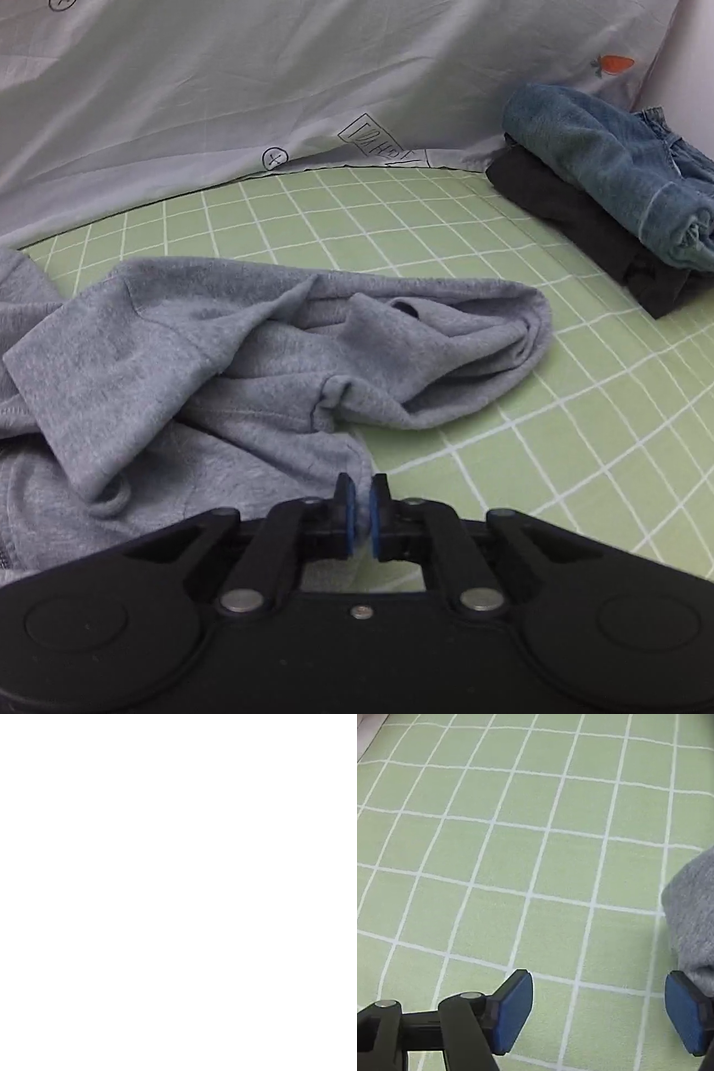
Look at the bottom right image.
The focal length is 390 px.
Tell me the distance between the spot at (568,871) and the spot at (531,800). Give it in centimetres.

I get 6.3 cm.

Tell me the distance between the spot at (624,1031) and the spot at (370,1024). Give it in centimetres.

I get 14.3 cm.

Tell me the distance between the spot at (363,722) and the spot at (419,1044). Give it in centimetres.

I get 34.6 cm.

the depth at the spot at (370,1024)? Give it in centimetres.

Somewhere near 8.9 cm.

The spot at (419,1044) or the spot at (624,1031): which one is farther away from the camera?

The spot at (624,1031).

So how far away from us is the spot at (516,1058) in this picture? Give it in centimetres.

Approximately 19.5 cm.

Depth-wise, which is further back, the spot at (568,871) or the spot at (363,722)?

The spot at (363,722) is deeper.

